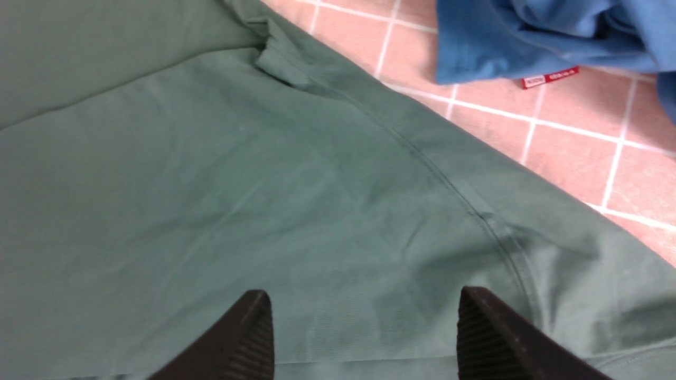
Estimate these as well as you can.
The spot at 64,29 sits 31 cm from the camera.
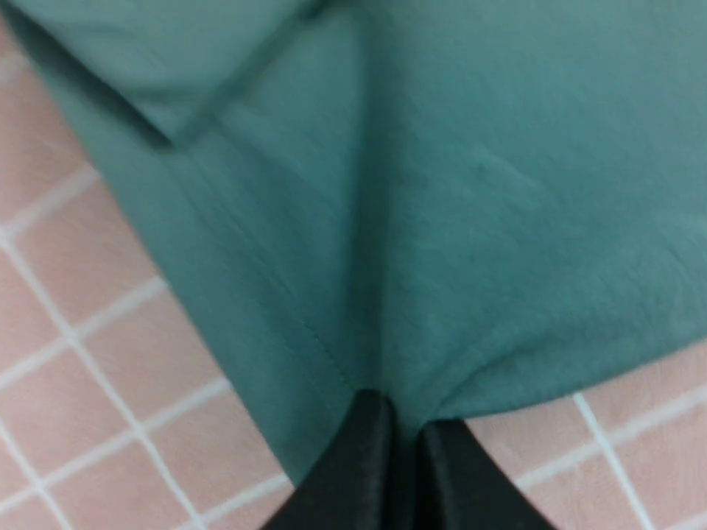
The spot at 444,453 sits 9 cm from the camera.
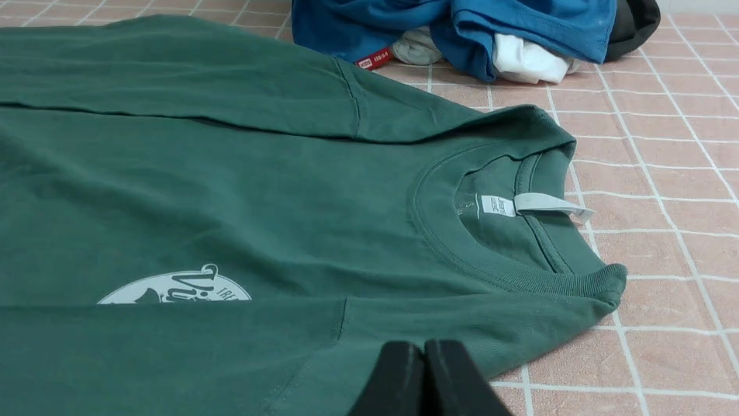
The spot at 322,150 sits 48 cm from the camera.
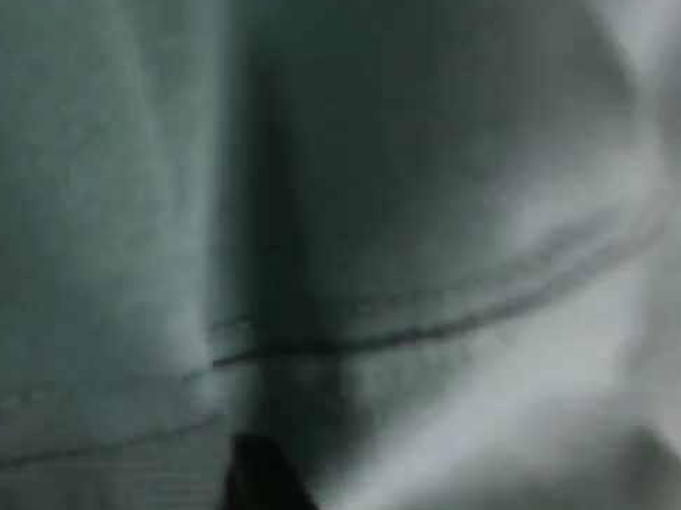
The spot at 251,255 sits 14 cm from the camera.
